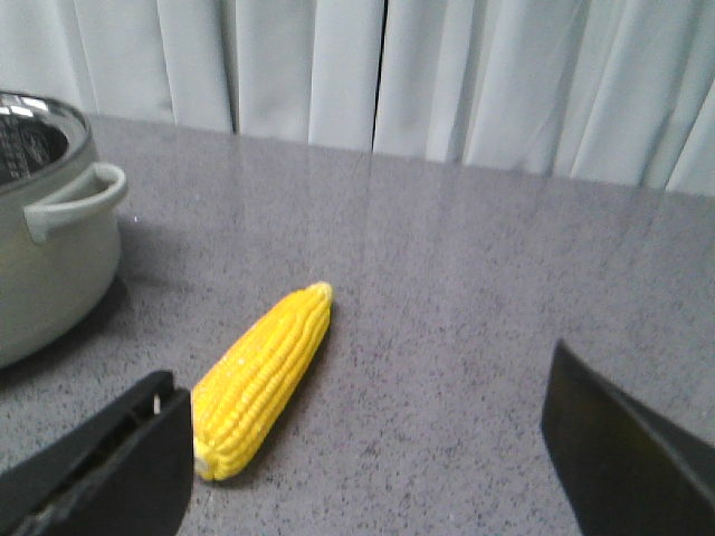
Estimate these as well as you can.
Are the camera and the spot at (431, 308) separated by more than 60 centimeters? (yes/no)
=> No.
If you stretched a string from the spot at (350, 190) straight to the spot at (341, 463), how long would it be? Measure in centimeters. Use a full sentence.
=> The actual distance between the spot at (350, 190) and the spot at (341, 463) is close to 37.6 centimeters.
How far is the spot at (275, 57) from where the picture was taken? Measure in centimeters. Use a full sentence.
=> Looking through the camera, the spot at (275, 57) is about 72.2 centimeters away.
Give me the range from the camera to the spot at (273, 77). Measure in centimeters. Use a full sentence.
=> Seen from the camera, the spot at (273, 77) lies at a depth of 73.7 centimeters.
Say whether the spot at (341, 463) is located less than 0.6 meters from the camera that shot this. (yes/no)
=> Yes.
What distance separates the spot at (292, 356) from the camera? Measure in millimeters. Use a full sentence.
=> From the lens, the spot at (292, 356) is about 358 millimeters away.
